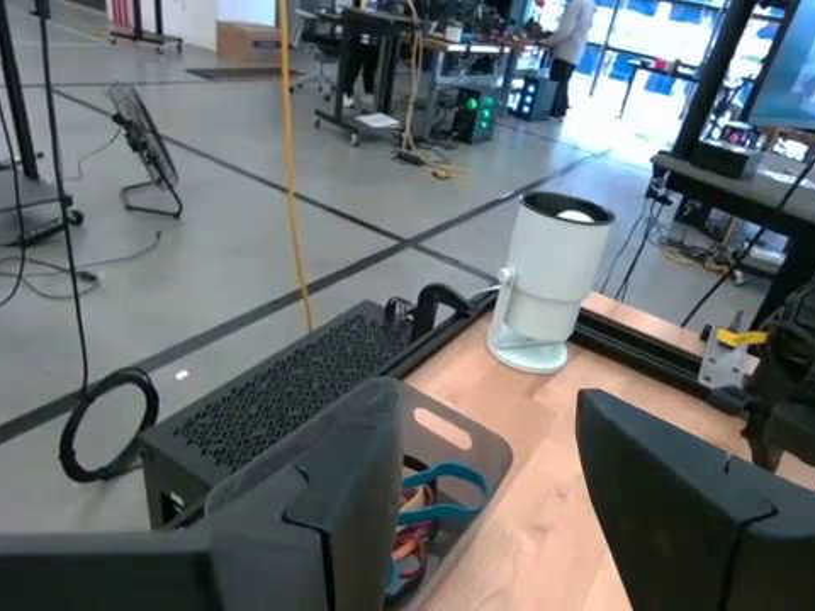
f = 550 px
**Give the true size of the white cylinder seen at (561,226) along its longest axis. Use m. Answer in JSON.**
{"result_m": 0.166}

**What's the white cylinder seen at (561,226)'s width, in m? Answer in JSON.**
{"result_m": 0.100}

